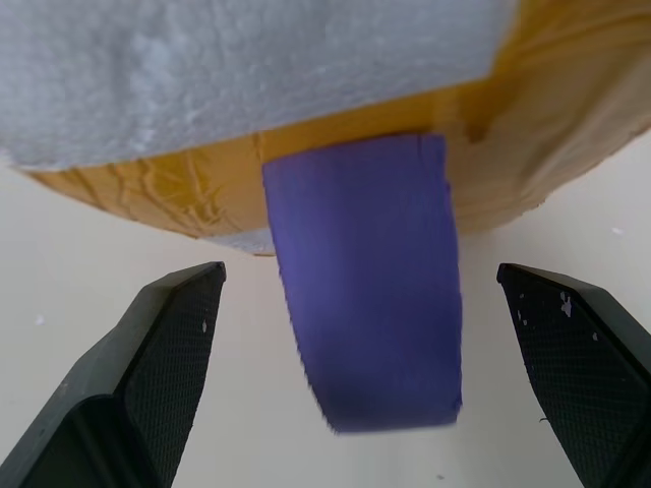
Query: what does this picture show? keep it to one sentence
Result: a close-up of a purple-blue ridged piece between two dark gripper fingers, with something wrapped in shiny brown tape and a white textured material above it, all over a pale surface.
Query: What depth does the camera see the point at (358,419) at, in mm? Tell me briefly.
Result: Roughly 80 millimeters from the viewpoint.
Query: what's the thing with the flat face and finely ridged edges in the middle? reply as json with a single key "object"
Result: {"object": "purple-blue piece with ridged edges, possibly a bottle cap"}
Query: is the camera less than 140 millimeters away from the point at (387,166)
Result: Yes.
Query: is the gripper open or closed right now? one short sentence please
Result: the gripper is open.
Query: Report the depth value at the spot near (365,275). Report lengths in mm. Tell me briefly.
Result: About 69 millimeters.
